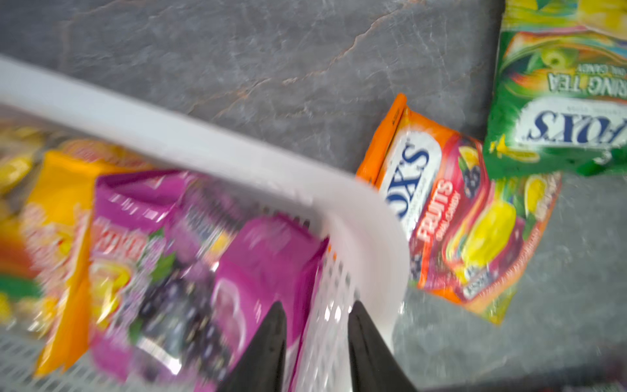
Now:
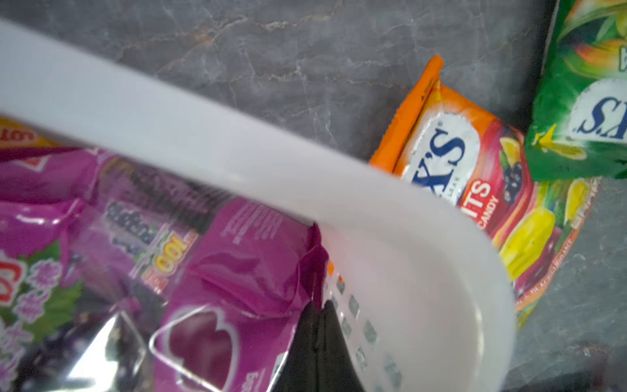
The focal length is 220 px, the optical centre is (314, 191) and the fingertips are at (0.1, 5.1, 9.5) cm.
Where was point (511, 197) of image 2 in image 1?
[471, 192]
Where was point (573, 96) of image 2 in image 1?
[515, 112]
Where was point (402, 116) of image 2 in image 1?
[379, 136]
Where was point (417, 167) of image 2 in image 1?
[394, 173]
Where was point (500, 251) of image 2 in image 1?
[468, 237]
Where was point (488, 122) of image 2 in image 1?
[448, 136]
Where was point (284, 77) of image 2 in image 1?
[296, 114]
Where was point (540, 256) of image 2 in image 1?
[508, 242]
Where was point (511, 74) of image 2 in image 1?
[472, 98]
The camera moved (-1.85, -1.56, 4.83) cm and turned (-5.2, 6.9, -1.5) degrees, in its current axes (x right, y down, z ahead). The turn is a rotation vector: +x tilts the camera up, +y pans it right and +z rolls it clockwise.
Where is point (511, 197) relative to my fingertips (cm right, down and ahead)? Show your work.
Same point in image 1: (471, 192)
Lens distortion: small
Corrected for the turn = (471, 192) rotated by (5.2, -6.9, 1.5) degrees = (435, 176)
Parallax in x = 435 - 511 = -76 px
Pixels from centre = 435 - 314 = 121 px
Depth = (focal length * move right - pixels from centre * move ahead) / parallax = (220 * (-1.85) - 121 * 4.83) / (-76) = (-407 - 584.43) / (-76) = -991.43 / (-76) = 13.0 cm
Right of the camera = (x - centre x) * depth / focal length = (511 - 314) * 13.0 / 220 = 11.6 cm
Down from the camera = (y - centre y) * depth / focal length = (197 - 191) * 13.0 / 220 = 0.4 cm
Offset = (right, down, depth) - fingertips = (11.6, 0.4, 13.0) - (0.1, 5.1, 9.5) = (11.5, -4.7, 3.5) cm
Would the fingertips close on that exact spot? no
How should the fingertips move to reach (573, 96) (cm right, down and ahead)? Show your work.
Same point in image 1: (515, 112)
Lens distortion: small
Corrected for the turn = (515, 112) rotated by (5.2, -6.9, 1.5) degrees = (479, 102)
Parallax in x = 479 - 573 = -94 px
Pixels from centre = 479 - 314 = 165 px
Depth = (focal length * move right - pixels from centre * move ahead) / parallax = (220 * (-1.85) - 165 * 4.83) / (-94) = (-407 - 796.95) / (-94) = -1203.95 / (-94) = 12.8 cm
Right of the camera: about 15.2 cm
Down from the camera: about -5.1 cm
Offset = (right, down, depth) - fingertips = (15.2, -5.1, 12.8) - (0.1, 5.1, 9.5) = (15.1, -10.2, 3.3) cm
Would the fingertips close on that exact spot? no
